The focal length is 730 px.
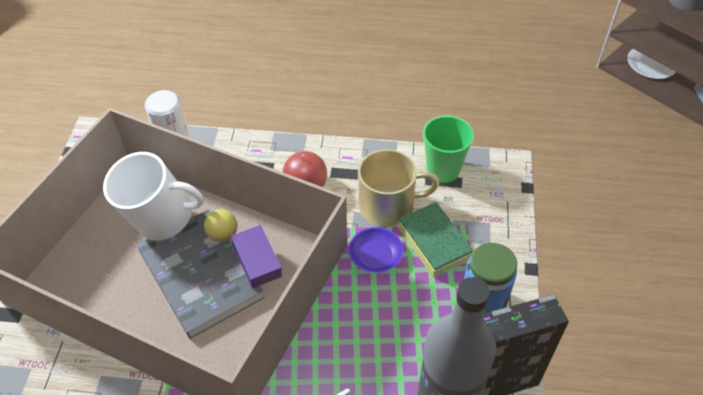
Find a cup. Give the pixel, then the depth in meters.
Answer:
(447, 139), 1.172 meters

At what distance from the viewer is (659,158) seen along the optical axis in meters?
2.13

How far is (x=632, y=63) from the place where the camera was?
2.35m

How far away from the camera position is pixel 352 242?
1083 mm

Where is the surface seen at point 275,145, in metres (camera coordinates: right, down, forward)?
(-0.128, -0.087, 1.223)

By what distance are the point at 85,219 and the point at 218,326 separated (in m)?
0.29

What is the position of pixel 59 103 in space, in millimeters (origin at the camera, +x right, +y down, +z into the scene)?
(-916, -294, 2294)

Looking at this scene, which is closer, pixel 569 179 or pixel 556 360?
pixel 556 360

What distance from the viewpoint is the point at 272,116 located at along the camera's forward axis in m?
2.25

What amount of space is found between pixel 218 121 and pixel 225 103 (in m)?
0.07

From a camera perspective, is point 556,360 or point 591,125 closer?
point 556,360

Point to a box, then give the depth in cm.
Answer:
(523,343), 83.1 cm

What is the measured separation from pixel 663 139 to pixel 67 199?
68.67 inches

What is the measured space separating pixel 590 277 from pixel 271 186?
1.13m

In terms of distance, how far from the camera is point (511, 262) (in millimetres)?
948

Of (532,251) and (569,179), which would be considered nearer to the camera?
(532,251)

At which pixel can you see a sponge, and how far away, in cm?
(435,239), 107.1 cm

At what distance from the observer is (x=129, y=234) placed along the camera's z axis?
111.0 cm

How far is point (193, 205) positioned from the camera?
1060mm

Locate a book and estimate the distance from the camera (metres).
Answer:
[199, 277], 1.039 metres

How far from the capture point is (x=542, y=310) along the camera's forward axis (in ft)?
2.72
